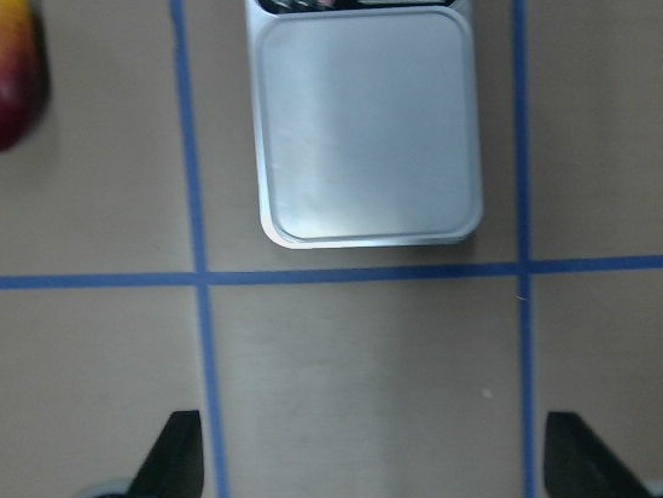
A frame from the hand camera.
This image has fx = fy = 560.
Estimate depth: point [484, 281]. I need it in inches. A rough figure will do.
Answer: 17 inches
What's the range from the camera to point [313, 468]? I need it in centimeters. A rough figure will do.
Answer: 44 centimeters
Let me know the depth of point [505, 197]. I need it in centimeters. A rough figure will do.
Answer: 42 centimeters
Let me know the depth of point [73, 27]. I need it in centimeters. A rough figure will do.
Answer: 39 centimeters
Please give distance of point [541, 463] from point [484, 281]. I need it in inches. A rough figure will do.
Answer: 6 inches
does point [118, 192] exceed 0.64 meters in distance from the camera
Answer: No
